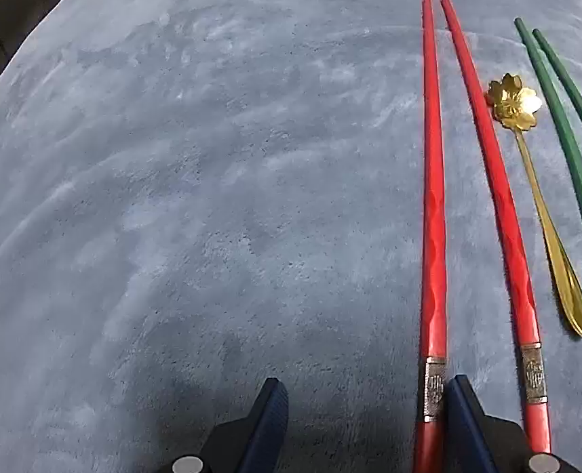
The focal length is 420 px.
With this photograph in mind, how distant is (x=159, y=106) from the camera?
17.8cm

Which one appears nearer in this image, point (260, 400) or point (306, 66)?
point (260, 400)

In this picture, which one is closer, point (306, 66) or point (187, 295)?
point (187, 295)

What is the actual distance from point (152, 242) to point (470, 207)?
0.12 m

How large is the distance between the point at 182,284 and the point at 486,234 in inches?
4.24

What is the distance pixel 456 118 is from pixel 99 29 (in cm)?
21.6

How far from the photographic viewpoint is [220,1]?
0.22 metres

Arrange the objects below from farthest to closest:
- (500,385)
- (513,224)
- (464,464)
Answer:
(513,224) > (500,385) > (464,464)

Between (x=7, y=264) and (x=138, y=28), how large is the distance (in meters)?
0.15

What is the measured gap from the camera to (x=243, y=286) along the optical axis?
136 mm

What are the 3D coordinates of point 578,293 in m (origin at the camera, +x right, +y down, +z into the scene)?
(0.102, 0.019, 0.122)

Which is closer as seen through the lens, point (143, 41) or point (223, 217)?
point (223, 217)

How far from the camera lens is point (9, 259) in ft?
0.49

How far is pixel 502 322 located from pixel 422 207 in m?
0.05

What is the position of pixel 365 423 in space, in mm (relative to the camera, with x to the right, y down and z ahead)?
(21, 55, 113)

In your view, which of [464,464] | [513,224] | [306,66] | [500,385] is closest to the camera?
[464,464]

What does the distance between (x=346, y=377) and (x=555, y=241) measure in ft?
0.31

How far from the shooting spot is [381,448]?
109 millimetres

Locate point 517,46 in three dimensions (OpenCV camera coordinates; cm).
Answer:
(11.8, -10.9, 18.8)

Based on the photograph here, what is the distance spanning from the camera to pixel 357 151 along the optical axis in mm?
158

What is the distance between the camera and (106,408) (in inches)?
4.78

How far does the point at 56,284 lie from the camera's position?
0.469 ft

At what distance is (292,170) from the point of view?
0.15 meters
